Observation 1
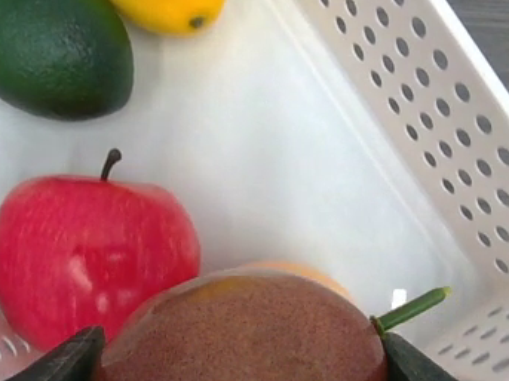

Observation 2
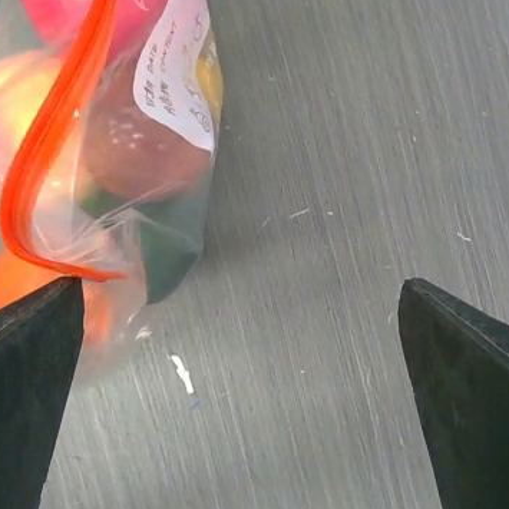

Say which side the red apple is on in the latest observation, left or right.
Left.
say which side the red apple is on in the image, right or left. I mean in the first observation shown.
Left.
